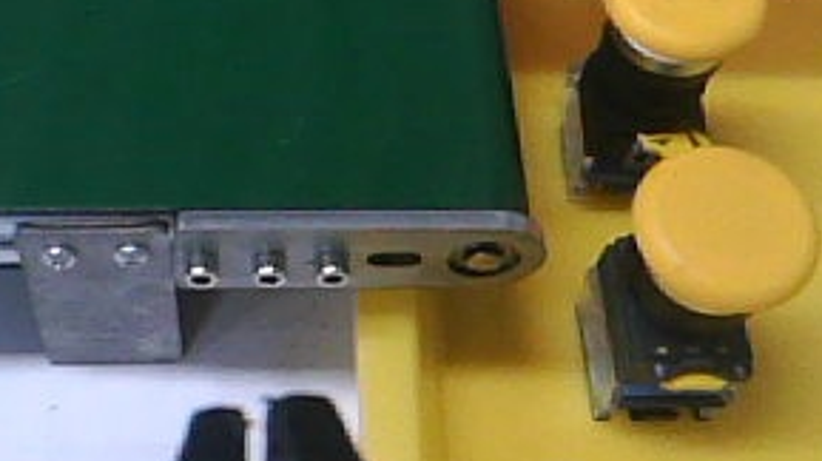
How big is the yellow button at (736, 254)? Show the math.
True size ~ 3.5 cm
Endpoints: (687, 155), (764, 308)
Size in pixels = sqrt((764 - 687)**2 + (308 - 155)**2) = 171 px
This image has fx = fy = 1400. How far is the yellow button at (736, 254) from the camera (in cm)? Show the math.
Depth = focal length * true size / size in pixels = 1400 * 3.5 / 171 = 28.7 cm
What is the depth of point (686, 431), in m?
0.344
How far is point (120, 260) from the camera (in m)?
0.304
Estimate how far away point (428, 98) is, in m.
0.314
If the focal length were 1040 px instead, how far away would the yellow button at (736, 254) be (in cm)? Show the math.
Depth = focal length * true size / size in pixels = 1040 * 3.5 / 171 = 21.3 cm
